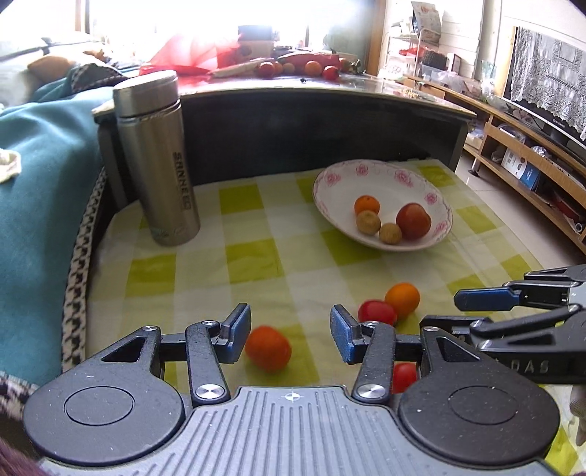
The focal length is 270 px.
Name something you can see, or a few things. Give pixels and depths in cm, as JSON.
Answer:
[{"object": "orange-red fruit", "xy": [268, 348], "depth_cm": 18.4}, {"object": "steel flask", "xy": [158, 157], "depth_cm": 22.3}]

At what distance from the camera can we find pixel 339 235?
320mm

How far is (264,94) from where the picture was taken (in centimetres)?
30.5

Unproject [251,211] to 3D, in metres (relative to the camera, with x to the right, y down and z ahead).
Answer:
(-0.051, -0.045, 0.343)

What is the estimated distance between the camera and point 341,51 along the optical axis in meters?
2.266

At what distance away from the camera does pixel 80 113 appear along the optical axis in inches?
10.18

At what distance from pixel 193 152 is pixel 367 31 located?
9.712ft

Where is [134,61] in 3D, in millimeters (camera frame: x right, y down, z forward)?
(-881, -1040, 1078)

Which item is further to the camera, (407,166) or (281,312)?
(407,166)

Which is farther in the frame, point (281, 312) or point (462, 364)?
point (281, 312)

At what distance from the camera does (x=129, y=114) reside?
185 millimetres

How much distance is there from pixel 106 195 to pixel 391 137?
0.456 m

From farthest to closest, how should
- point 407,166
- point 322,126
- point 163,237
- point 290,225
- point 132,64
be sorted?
point 132,64 → point 407,166 → point 322,126 → point 290,225 → point 163,237

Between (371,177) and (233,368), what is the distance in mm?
315

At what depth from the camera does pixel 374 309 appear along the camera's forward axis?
22.1 centimetres

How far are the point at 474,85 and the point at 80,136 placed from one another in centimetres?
179.5

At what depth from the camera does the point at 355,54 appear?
230.6 cm

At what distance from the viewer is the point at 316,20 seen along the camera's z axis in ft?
6.563
